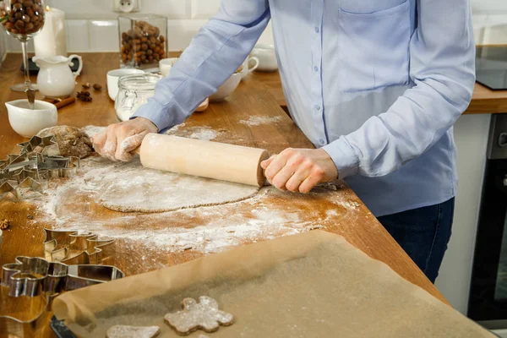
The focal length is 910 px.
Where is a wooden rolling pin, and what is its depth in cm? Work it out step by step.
Position in the image: (203, 159)
Endpoints: (137, 149), (262, 169)
Size in pixels = √((262 - 137)² + (169 - 149)²) = 127 px
Physical size ≈ 22.7 cm
Distance from the camera = focal length · physical size / size in pixels = 910 · 22.7 / 127 = 162.7 cm
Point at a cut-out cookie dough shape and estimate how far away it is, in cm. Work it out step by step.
Position in the image: (198, 316)
Endpoints: (164, 318), (231, 314)
Size in pixels = √((231 - 164)² + (318 - 314)²) = 67 px
Physical size ≈ 9.1 cm
Distance from the camera = focal length · physical size / size in pixels = 910 · 9.1 / 67 = 123.6 cm
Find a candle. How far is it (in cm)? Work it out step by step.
Position in the image: (51, 35)
Endpoints: (46, 57), (56, 8)
Size in pixels = √((56 - 46)² + (57 - 8)²) = 50 px
Physical size ≈ 13.1 cm
Distance from the camera = focal length · physical size / size in pixels = 910 · 13.1 / 50 = 238.4 cm
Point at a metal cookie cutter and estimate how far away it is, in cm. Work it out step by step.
Position in the image: (78, 248)
Endpoints: (44, 243), (114, 253)
Size in pixels = √((114 - 44)² + (253 - 243)²) = 71 px
Physical size ≈ 10.8 cm
Distance from the camera = focal length · physical size / size in pixels = 910 · 10.8 / 71 = 138.4 cm
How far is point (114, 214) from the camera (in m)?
1.524
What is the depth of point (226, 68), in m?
1.905
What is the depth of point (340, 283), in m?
1.295
